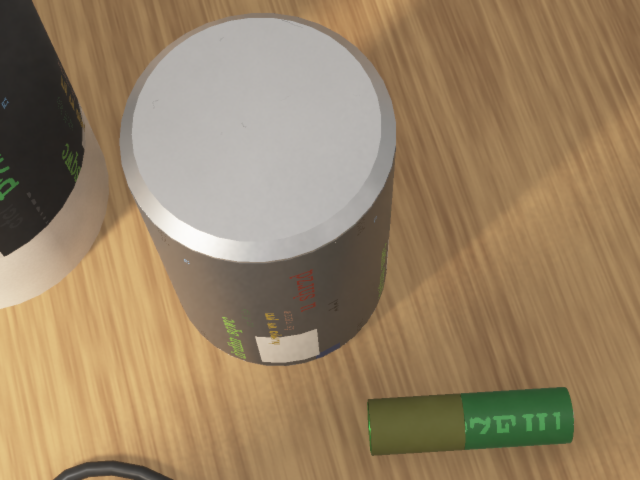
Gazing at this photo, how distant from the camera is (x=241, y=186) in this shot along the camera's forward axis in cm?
30.0

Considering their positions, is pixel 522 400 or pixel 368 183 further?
pixel 522 400

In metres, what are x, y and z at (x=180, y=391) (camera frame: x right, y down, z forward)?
(-0.047, 0.051, 0.394)

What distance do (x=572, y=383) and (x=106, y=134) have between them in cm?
19.0

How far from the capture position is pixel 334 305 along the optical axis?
34.8 centimetres

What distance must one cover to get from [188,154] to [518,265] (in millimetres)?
150

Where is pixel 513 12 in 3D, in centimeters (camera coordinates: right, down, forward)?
(7.4, -8.7, 44.4)

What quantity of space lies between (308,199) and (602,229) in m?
0.153

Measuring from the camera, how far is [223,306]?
1.109ft

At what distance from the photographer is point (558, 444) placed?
15.10 inches

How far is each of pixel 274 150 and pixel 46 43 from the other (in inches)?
3.29

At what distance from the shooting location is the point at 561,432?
0.370 metres

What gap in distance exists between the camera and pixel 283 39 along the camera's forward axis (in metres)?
0.316

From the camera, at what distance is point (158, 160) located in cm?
30.3

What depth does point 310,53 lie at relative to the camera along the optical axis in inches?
12.35

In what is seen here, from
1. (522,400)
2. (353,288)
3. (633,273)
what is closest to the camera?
(353,288)

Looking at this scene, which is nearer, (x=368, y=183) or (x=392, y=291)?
(x=368, y=183)
